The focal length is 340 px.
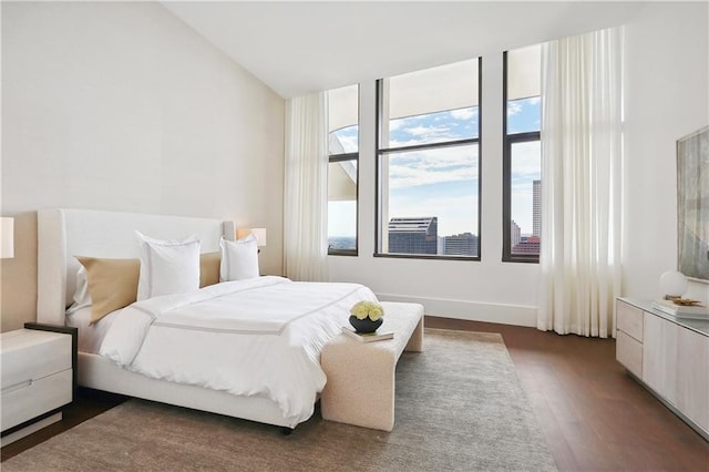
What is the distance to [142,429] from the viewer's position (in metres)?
1.77

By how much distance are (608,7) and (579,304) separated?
9.24ft

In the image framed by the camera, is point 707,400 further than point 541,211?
No

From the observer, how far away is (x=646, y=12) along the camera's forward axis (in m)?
3.07

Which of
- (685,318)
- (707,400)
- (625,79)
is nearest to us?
(707,400)

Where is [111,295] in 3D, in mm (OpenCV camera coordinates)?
(-1580, 385, 2205)

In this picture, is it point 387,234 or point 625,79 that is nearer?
point 625,79

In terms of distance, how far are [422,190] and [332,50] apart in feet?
6.76

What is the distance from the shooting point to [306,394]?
5.34ft

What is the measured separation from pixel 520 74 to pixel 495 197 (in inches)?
59.1

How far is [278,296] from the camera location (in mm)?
2594

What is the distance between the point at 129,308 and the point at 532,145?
4.24 meters

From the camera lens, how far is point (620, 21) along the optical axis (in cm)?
329

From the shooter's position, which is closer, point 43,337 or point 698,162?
point 43,337

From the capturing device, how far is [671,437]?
1.72 m

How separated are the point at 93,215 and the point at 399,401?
2.47 meters

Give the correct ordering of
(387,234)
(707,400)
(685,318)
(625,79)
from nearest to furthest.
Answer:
(707,400)
(685,318)
(625,79)
(387,234)

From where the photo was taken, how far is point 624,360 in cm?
245

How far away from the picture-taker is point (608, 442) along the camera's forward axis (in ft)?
5.49

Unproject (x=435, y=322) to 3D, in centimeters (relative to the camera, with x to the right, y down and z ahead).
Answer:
(95, 102, 397)

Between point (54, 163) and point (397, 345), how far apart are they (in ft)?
8.46

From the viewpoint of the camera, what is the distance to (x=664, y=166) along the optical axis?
2.78m

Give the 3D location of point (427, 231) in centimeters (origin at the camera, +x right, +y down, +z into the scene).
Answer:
(98, -7, 460)
